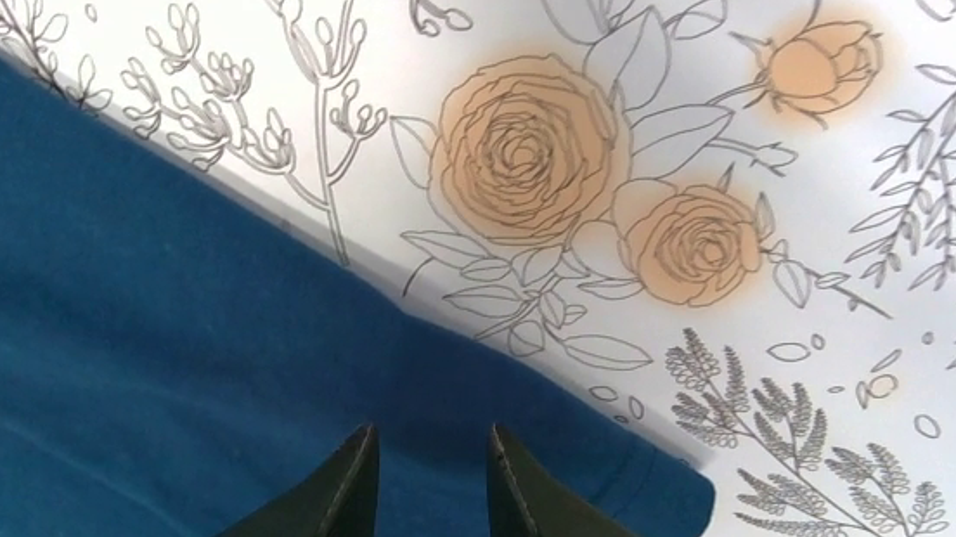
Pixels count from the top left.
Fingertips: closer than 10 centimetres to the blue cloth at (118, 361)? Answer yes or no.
yes
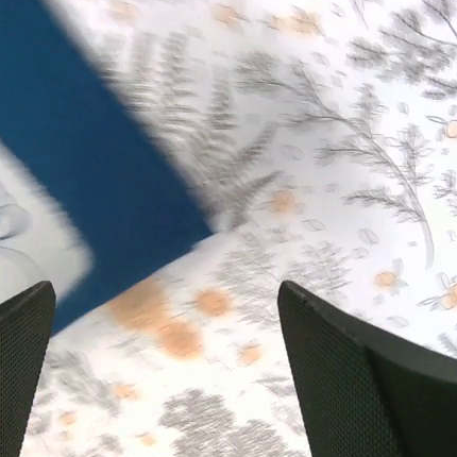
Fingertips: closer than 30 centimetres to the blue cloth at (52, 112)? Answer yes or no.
yes
